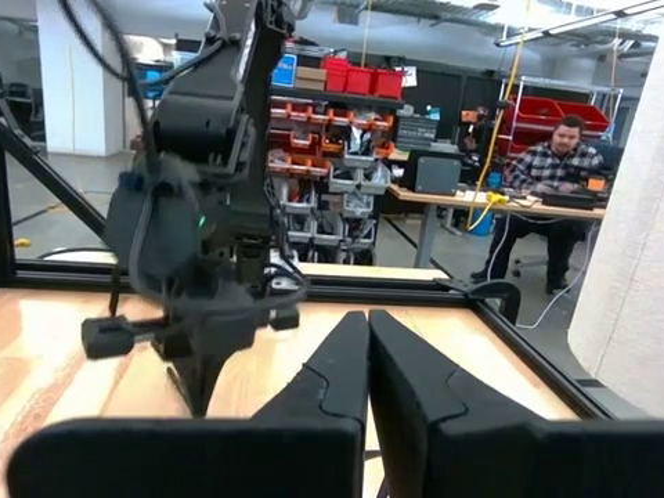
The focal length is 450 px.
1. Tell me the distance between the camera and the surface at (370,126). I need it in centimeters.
It's 216 centimeters away.
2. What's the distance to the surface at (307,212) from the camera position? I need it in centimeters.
Approximately 225 centimeters.
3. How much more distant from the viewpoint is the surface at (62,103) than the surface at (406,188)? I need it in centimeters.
By about 190 centimeters.
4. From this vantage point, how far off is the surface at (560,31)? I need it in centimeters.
Maybe 419 centimeters.
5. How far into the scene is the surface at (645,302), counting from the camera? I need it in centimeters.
Approximately 20 centimeters.
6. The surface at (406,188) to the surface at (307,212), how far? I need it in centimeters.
approx 53 centimeters
